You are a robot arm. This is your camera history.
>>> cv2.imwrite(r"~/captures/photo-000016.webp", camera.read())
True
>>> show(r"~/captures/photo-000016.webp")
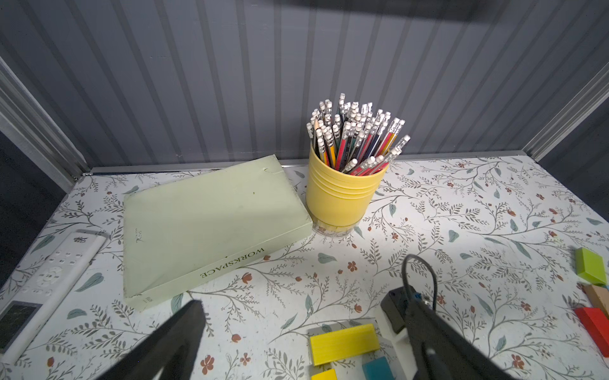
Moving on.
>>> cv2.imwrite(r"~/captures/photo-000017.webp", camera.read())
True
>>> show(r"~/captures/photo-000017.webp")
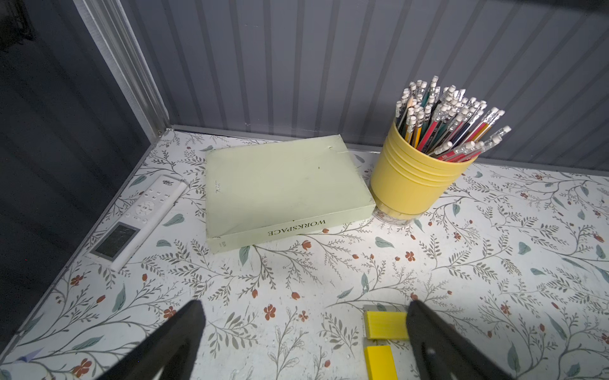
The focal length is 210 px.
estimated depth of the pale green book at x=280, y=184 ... 36.7 centimetres.
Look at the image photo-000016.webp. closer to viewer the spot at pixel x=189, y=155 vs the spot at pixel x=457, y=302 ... The spot at pixel x=457, y=302.
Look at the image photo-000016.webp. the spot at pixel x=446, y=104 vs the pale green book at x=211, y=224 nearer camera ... The pale green book at x=211, y=224.
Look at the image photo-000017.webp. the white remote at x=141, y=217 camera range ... 33.3 centimetres.
